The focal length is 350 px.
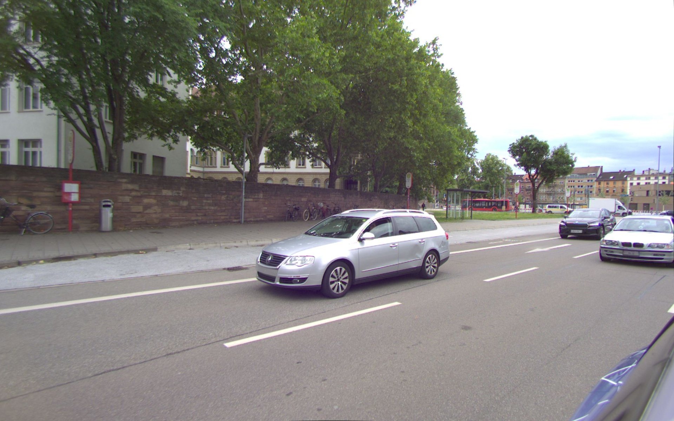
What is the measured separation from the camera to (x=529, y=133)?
48.4 metres

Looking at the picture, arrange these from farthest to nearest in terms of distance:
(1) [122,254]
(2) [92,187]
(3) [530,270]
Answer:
(2) [92,187] → (1) [122,254] → (3) [530,270]

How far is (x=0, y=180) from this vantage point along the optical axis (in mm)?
11319

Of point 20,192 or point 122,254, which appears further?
point 20,192

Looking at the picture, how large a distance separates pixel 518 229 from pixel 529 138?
30.4 metres

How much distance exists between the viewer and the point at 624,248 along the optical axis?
9768 mm

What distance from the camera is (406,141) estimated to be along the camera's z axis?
979 inches

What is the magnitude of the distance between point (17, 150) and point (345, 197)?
20506mm

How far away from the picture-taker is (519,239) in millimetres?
17352

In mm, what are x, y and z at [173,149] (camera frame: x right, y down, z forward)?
(-12589, -4335, 27697)

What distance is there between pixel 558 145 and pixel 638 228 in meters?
43.8

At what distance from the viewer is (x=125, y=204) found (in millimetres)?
14204

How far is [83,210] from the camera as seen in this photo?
13.1 metres

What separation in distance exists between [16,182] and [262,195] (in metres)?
10.6

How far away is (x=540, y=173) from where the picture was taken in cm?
4908

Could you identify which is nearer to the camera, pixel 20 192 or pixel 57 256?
pixel 57 256

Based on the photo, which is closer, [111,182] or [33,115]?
[111,182]

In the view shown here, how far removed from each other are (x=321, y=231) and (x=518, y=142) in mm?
50436

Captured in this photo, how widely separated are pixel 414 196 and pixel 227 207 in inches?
1426

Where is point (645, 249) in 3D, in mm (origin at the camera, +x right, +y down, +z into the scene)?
(8677, 1140, 9677)

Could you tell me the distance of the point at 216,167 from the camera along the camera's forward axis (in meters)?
63.7

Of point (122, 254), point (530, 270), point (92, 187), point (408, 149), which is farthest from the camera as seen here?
point (408, 149)

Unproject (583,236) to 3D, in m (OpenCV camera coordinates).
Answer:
(13.97, 1.60, 19.36)
